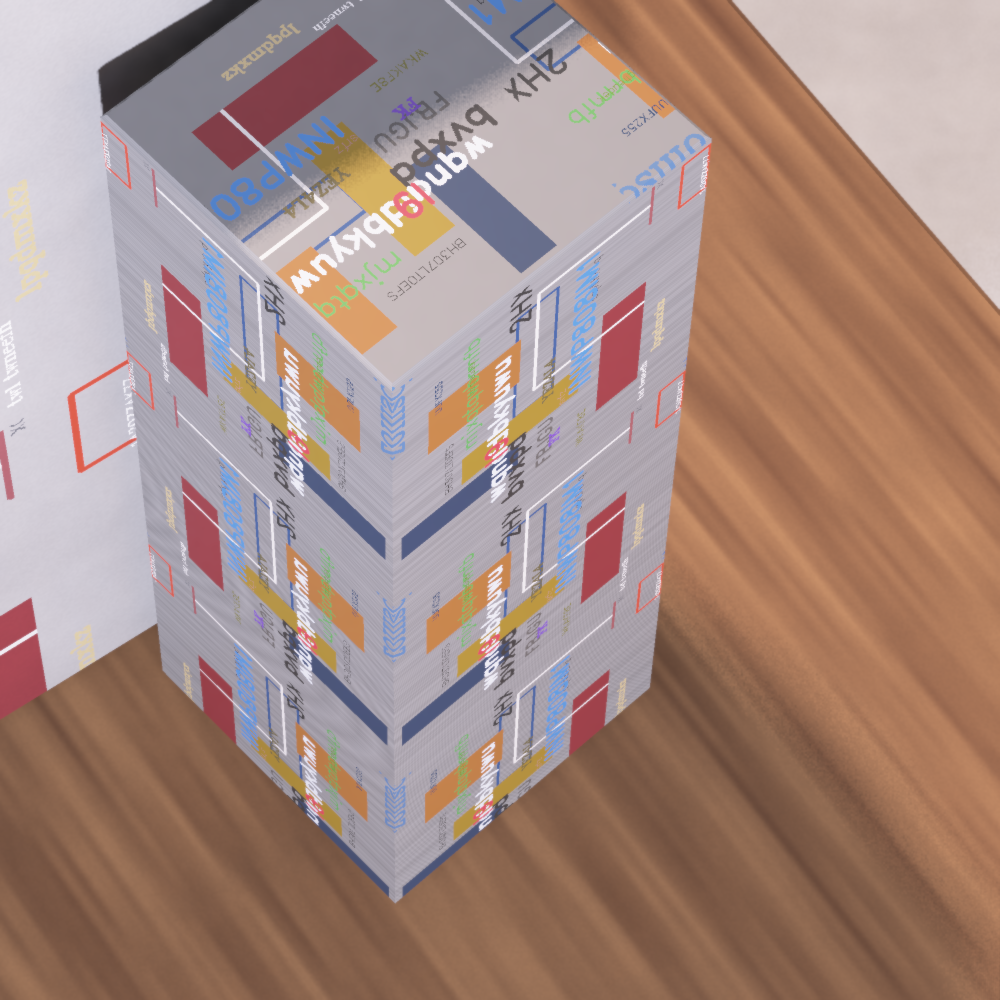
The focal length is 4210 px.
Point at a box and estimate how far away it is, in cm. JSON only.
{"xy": [406, 395], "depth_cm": 68.0}
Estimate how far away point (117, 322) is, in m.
0.777
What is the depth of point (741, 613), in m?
0.889
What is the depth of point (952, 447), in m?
0.909
